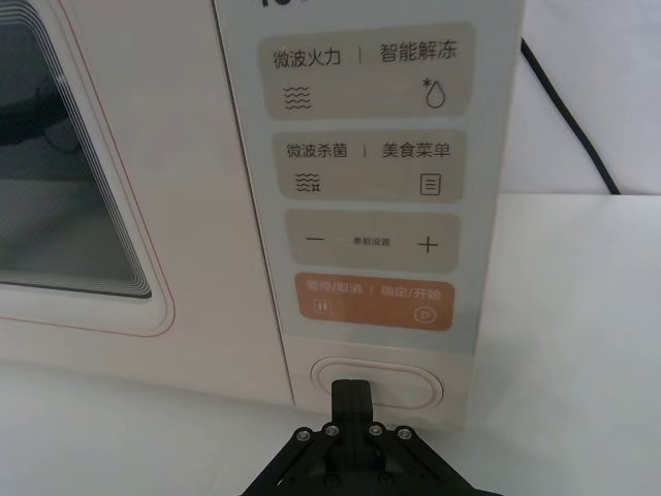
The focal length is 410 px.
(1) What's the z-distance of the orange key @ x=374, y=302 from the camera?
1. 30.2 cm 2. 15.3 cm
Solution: 2. 15.3 cm
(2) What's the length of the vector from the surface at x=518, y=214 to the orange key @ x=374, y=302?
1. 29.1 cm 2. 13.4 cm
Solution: 1. 29.1 cm
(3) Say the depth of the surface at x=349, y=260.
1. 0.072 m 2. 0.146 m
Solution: 2. 0.146 m
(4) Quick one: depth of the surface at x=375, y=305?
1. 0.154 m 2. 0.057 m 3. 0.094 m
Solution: 1. 0.154 m
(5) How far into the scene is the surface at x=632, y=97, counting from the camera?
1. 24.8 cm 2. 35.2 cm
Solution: 2. 35.2 cm
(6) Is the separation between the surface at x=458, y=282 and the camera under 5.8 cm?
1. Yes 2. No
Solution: 2. No
